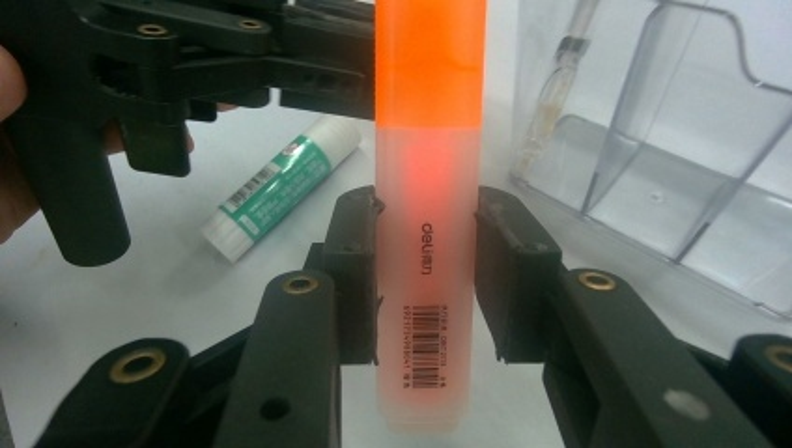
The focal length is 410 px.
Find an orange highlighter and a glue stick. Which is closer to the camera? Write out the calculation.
Orange highlighter: pixel (430, 30), depth ≈ 7.7 cm
Glue stick: pixel (245, 217), depth ≈ 19.5 cm
Comparison: 7.7 < 19.5
Closer to the camera: orange highlighter
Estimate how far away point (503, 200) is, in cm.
9.2
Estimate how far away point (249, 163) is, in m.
0.245
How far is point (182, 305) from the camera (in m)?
0.195
